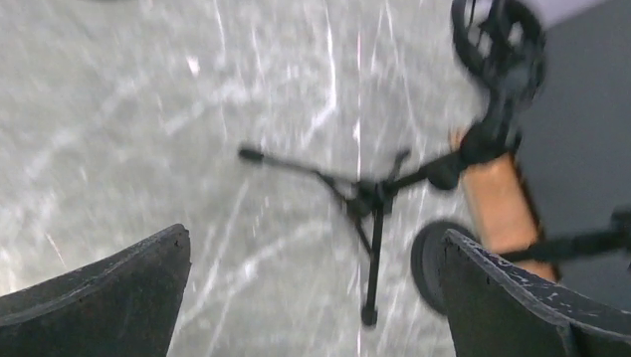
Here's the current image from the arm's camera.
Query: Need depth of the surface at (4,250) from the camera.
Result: 27.8 cm.
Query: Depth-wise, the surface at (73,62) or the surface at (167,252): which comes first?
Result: The surface at (167,252).
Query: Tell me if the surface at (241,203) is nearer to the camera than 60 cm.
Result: Yes.
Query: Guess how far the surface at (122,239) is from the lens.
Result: 31.4 cm.
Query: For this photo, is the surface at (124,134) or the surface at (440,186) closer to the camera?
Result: The surface at (440,186).
